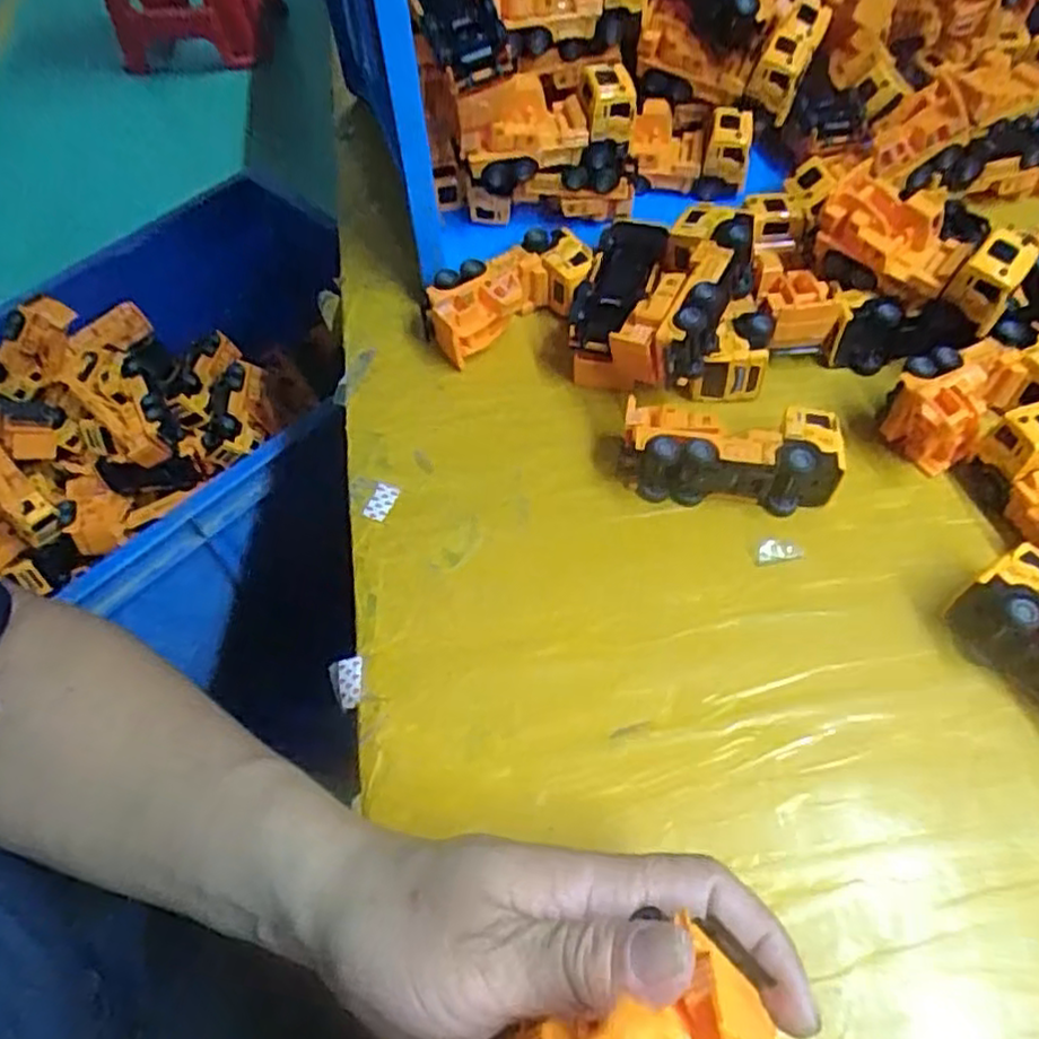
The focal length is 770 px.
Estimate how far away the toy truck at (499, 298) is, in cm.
44.7
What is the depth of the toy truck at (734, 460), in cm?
37.7
